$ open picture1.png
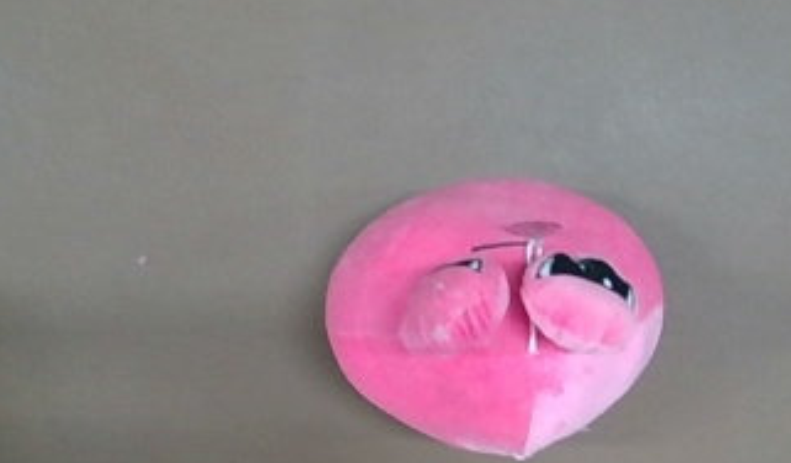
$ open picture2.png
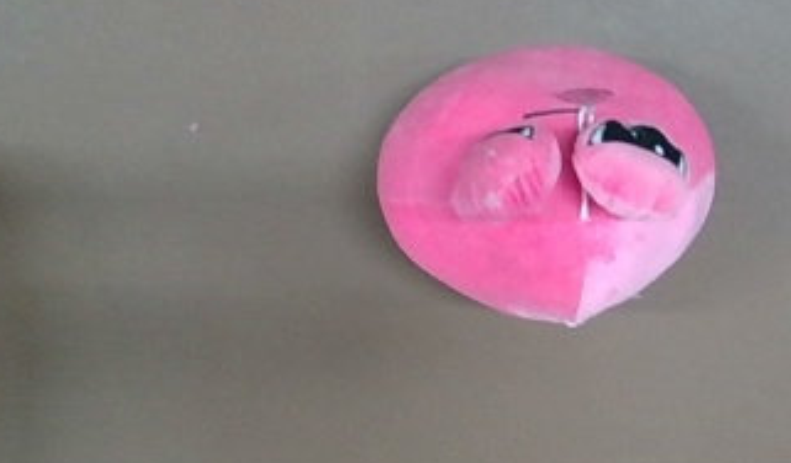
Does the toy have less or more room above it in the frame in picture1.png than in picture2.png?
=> more
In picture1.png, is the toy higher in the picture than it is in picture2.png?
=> no
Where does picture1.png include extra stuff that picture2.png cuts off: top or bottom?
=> top
